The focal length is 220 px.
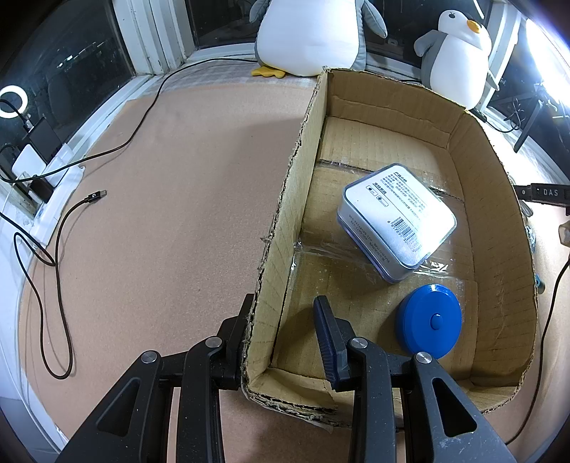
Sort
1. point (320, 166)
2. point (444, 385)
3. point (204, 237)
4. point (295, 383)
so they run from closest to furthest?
point (444, 385) < point (295, 383) < point (204, 237) < point (320, 166)

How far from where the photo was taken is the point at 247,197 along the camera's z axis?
17.1 centimetres

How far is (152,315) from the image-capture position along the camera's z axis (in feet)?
0.436

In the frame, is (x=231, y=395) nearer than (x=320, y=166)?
Yes

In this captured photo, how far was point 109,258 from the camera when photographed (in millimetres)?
152

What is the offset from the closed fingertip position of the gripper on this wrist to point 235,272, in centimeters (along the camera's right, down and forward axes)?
(-3.4, -1.4, 1.5)

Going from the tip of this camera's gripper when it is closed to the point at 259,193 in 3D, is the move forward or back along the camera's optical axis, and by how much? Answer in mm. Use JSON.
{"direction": "forward", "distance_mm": 42}

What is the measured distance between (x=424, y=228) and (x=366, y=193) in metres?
0.046

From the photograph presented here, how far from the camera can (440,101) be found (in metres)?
0.151

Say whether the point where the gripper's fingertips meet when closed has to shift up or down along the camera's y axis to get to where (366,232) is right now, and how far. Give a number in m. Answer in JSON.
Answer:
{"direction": "up", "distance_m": 0.041}

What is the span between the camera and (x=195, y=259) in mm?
151

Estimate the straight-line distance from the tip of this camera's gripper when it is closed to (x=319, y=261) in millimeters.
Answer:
33

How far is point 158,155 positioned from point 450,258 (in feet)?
0.988

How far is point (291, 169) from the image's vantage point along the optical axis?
10.2 centimetres

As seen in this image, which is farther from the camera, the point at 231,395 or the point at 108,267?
the point at 108,267

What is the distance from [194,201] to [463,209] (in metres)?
0.249

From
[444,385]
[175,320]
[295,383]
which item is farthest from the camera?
[175,320]

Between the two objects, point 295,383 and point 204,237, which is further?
point 204,237

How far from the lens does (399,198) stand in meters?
0.132

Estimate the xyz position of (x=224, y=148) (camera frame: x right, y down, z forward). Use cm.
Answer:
(-6.1, -9.4, 19.8)

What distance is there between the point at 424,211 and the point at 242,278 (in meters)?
0.134

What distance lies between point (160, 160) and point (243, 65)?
278 millimetres

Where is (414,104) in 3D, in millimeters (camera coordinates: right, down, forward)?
(135, -146, 168)

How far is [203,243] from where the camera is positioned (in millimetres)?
155

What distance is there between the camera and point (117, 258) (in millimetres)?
152

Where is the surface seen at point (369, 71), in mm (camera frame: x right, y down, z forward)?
(160, -327, 299)

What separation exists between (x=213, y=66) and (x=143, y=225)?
14.95 inches
